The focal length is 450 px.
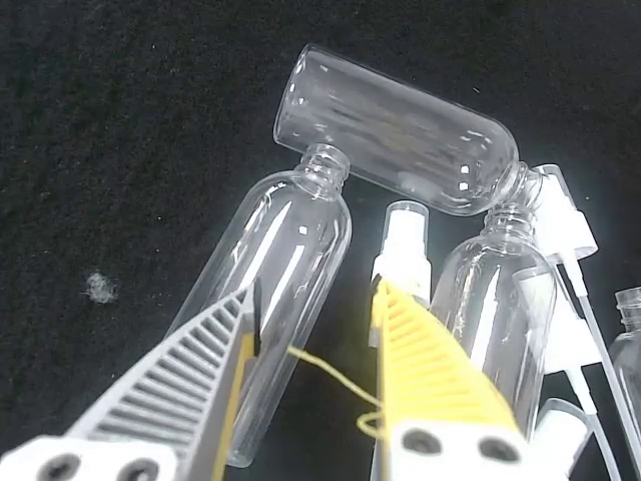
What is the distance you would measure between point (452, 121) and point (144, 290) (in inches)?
5.21

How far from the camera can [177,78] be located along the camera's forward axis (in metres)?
0.21

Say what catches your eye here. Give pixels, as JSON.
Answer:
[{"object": "uncapped clear bottle", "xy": [286, 251]}]

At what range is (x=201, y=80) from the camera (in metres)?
0.21

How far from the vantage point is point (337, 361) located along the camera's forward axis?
0.577 feet

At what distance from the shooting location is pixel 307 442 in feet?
0.54

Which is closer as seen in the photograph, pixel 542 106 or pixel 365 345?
pixel 365 345

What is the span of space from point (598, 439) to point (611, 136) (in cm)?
14.8

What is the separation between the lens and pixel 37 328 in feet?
0.54

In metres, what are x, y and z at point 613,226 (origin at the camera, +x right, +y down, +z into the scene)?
(0.143, -0.003, 0.214)

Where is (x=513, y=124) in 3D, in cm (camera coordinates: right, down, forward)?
(10.2, -5.4, 22.7)

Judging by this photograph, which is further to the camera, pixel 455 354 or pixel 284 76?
pixel 284 76

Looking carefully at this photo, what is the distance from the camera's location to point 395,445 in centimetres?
7.6

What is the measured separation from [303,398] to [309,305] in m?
0.04

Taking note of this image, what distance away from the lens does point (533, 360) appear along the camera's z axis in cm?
15.2

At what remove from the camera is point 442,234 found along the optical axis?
199mm

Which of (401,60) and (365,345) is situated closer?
(365,345)

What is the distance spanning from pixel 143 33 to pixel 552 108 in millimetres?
205
